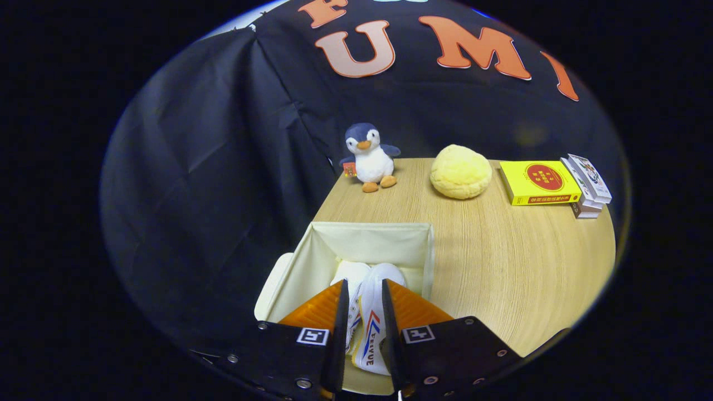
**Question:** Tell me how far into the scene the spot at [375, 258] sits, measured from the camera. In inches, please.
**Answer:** Depth: 12.3 in.

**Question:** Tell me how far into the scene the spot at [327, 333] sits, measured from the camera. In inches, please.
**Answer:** Depth: 2.7 in.

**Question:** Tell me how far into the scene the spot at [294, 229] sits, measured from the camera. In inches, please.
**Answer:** Depth: 35.0 in.

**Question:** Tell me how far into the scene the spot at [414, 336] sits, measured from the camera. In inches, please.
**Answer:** Depth: 2.5 in.

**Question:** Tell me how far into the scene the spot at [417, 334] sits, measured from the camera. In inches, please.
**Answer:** Depth: 2.6 in.

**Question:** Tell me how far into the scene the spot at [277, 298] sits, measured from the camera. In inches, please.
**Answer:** Depth: 8.3 in.

